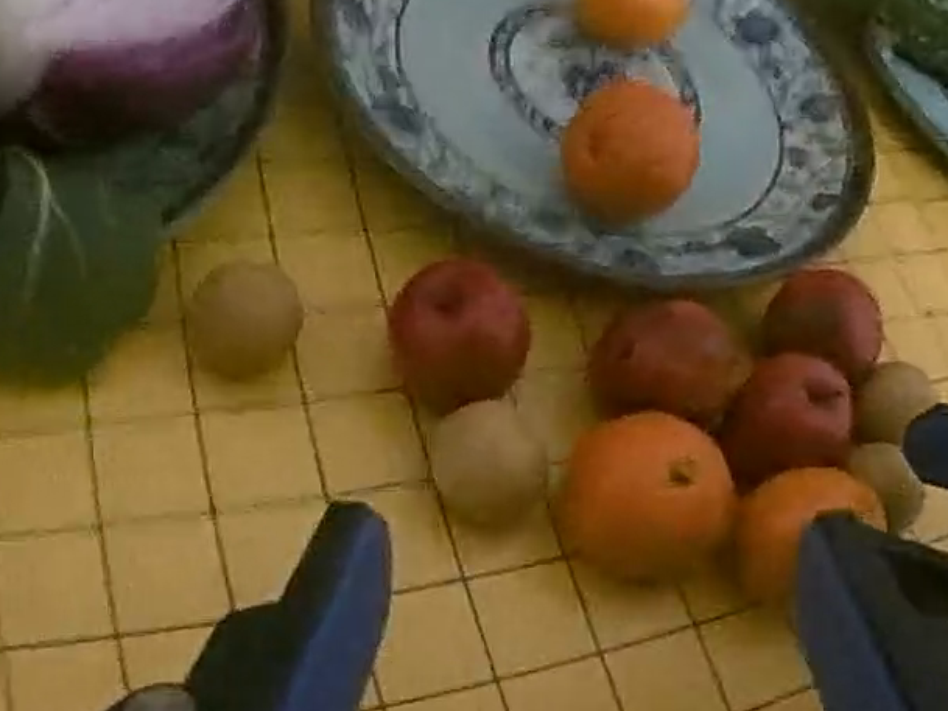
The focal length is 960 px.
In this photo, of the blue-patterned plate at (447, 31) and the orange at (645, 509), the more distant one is the blue-patterned plate.
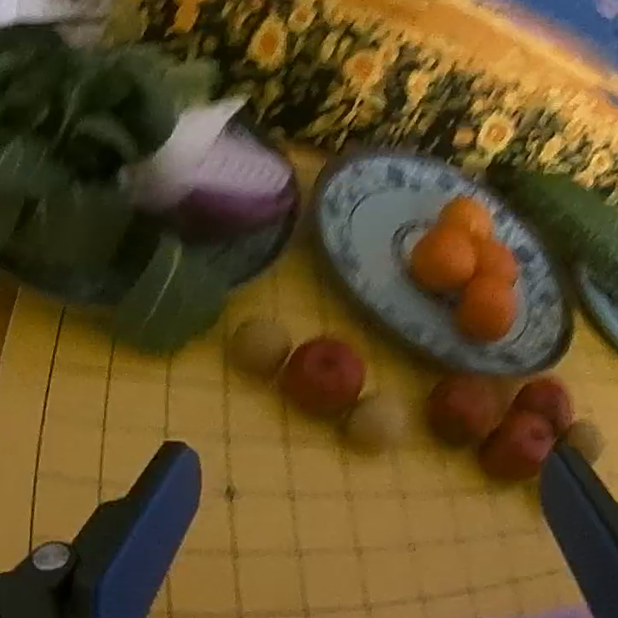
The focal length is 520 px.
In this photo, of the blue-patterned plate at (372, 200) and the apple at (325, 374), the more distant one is the blue-patterned plate.
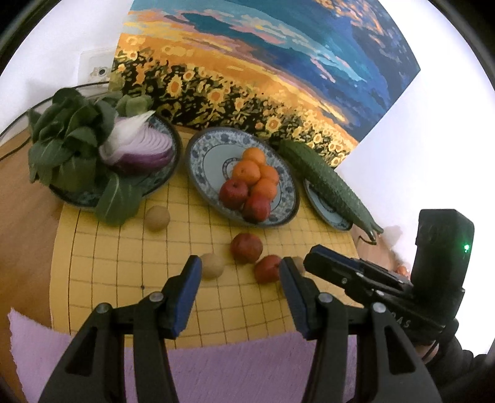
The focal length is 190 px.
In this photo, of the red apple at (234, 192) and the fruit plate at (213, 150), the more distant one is the fruit plate.
